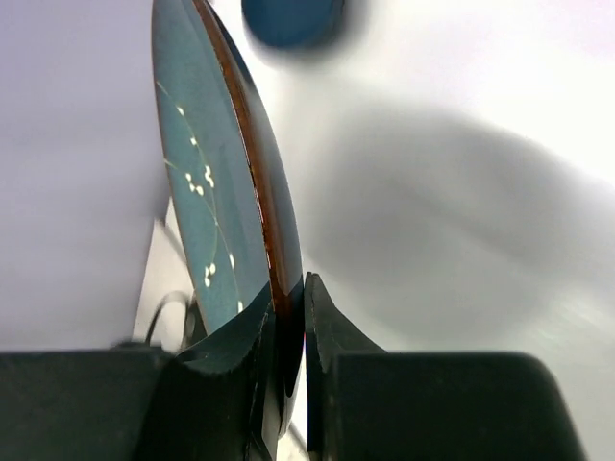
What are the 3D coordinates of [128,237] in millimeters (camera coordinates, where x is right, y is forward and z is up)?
(-300, 626, -7)

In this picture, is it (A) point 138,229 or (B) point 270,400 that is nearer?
(B) point 270,400

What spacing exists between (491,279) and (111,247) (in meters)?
0.587

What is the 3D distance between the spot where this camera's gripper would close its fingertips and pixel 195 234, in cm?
12.6

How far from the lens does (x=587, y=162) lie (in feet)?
0.609

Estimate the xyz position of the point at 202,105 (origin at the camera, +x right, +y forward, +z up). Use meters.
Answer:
(-0.051, 0.179, 0.061)

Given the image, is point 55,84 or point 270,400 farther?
point 55,84

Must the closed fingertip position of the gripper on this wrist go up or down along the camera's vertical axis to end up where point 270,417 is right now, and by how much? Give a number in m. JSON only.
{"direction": "down", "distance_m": 0.027}

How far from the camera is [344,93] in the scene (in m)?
0.310

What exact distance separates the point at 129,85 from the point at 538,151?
19.87 inches

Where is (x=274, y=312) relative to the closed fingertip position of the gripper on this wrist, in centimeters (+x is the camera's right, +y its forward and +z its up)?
(-0.5, -4.4, -0.3)

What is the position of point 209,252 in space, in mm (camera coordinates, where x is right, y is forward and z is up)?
(-63, 242, -12)

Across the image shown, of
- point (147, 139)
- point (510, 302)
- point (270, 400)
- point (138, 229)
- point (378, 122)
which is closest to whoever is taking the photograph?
point (270, 400)

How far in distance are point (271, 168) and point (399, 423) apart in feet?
0.283

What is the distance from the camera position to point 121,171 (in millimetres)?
565

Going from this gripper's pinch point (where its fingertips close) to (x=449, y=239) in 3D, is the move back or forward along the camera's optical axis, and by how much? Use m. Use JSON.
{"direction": "forward", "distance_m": 0.092}

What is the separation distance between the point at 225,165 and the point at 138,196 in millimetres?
475

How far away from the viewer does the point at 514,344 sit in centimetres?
21.1

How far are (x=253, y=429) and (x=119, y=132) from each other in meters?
0.559

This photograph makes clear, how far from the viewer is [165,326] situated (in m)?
0.595

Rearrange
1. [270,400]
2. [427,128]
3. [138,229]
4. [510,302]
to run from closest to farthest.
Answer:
[270,400], [510,302], [427,128], [138,229]

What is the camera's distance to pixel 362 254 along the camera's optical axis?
29.6cm

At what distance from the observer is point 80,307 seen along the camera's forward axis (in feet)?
2.113

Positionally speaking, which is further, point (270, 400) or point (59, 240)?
point (59, 240)

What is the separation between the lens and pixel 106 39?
0.470m

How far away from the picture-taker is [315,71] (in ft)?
1.105

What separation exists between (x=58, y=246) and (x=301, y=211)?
433 mm
